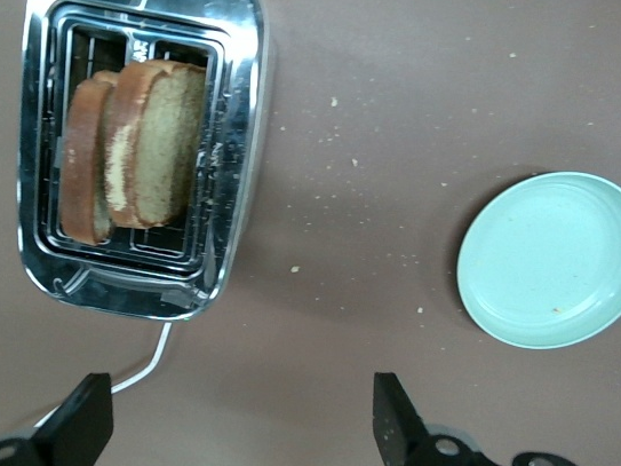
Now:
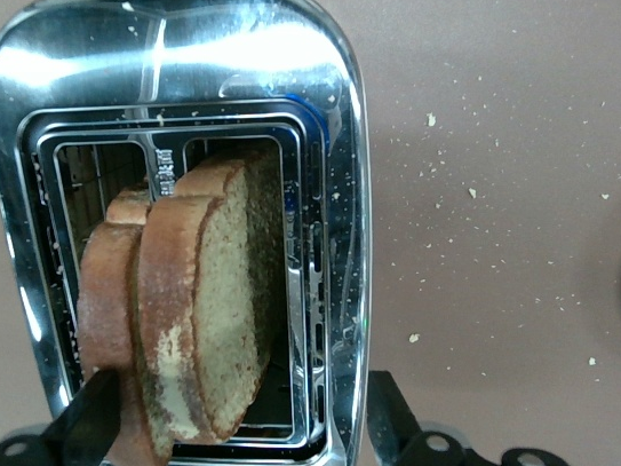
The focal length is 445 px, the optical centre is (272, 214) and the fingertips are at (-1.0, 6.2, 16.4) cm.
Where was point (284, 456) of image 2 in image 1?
[173, 271]
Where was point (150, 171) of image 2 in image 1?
[128, 53]
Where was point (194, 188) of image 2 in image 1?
[155, 64]
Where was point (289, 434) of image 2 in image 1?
[180, 255]
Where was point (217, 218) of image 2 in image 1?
[164, 82]
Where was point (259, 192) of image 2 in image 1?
[194, 93]
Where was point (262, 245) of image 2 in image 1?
[188, 131]
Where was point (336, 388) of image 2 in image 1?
[217, 223]
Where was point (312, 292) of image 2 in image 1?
[212, 160]
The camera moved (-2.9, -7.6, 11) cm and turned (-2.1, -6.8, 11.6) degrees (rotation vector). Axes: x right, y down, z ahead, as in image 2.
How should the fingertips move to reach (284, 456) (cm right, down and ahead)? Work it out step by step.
Match in image 1: (173, 271)
Lens distortion: small
Corrected for the turn = (173, 271) rotated by (2.1, 6.8, -11.6) degrees = (239, 267)
Disparity in y = 267 − 456 = -189 px
Pixels from centre = 267 − 214 = 53 px
Depth = (focal length × move down − pixels from centre × move ahead) / disparity = (445 × (-7.6) − 53 × 11) / (-189) = (-3382 − 583) / (-189) = -3965 / (-189) = 21.0 cm
Right of the camera = (x − centre x) × depth / focal length = (284 − 272) × 21.0 / 445 = 0.6 cm
Down from the camera = (y − centre y) × depth / focal length = (456 − 214) × 21.0 / 445 = 11.4 cm
From the fingertips = (right, down, depth) − fingertips = (0.6, 11.4, 21.0) − (-1.0, 6.2, 16.4) = (1.6, 5.2, 4.6) cm
Would closing now pinch that exact spot? no
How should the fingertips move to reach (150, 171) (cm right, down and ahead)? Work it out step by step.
Match in image 1: (128, 53)
Lens distortion: small
Corrected for the turn = (128, 53) rotated by (2.1, 6.8, -11.6) degrees = (153, 67)
Disparity in y = 67 − 171 = -104 px
Pixels from centre = 67 − 214 = -147 px
Depth = (focal length × move down − pixels from centre × move ahead) / disparity = (445 × (-7.6) − (-147) × 11) / (-104) = (-3382 − (-1617)) / (-104) = -1765 / (-104) = 17.0 cm
Right of the camera = (x − centre x) × depth / focal length = (150 − 272) × 17.0 / 445 = -4.7 cm
Down from the camera = (y − centre y) × depth / focal length = (171 − 214) × 17.0 / 445 = -1.6 cm
From the fingertips = (right, down, depth) − fingertips = (-4.7, -1.6, 17.0) − (-1.0, 6.2, 16.4) = (-3.7, -7.8, 0.6) cm
Would closing now pinch that exact spot? no
